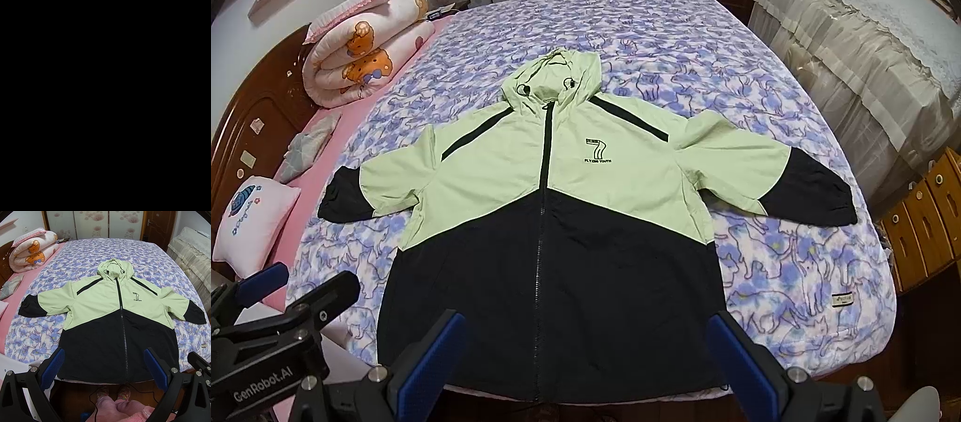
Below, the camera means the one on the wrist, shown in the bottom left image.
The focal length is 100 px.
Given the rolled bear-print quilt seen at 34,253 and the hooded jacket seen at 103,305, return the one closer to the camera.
The hooded jacket
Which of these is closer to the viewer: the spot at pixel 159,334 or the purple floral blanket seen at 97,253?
The spot at pixel 159,334
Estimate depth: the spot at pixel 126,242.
Roughly 112.5 cm
